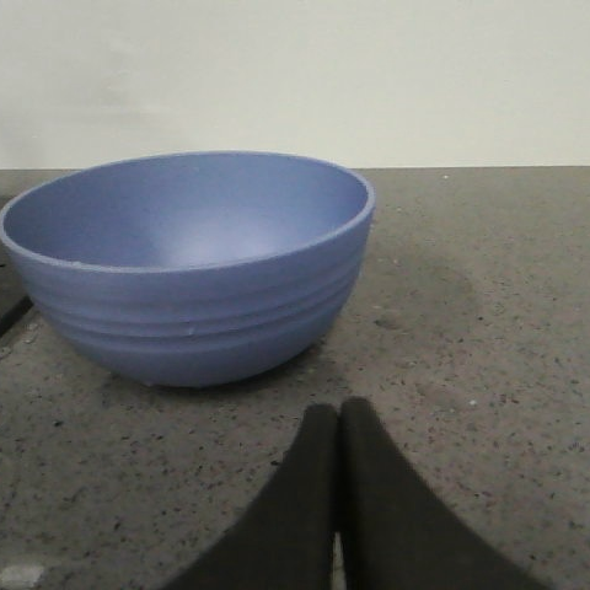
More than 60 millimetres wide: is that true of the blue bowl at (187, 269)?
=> Yes
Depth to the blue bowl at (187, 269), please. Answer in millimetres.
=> About 184 millimetres from the camera.
